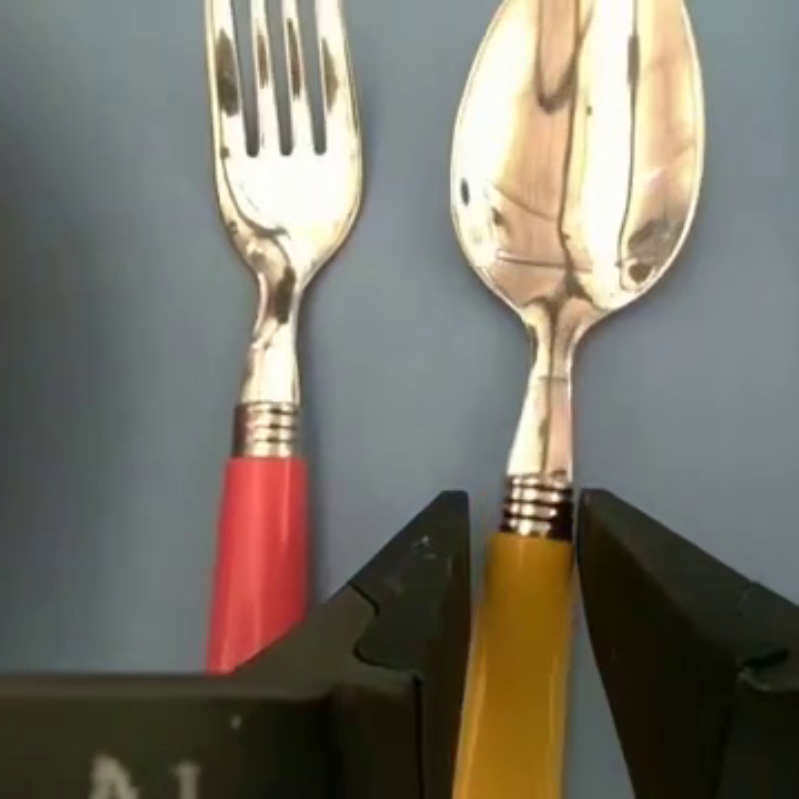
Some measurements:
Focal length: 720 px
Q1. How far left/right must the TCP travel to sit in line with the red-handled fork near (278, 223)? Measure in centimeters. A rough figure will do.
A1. 4 centimeters left to line up with the red-handled fork near (278, 223).

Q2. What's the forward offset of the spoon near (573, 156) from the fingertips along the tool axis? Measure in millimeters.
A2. About 29 millimeters along the axis.

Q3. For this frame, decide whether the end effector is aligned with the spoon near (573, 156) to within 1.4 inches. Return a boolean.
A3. False

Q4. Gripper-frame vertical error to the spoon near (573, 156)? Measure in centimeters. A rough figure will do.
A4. For the arm to point straight at the spoon near (573, 156), its up/down shift in the gripper frame is 5 centimeters up.

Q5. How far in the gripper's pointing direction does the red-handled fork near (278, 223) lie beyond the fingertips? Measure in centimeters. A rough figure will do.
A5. About 4 centimeters along the axis.

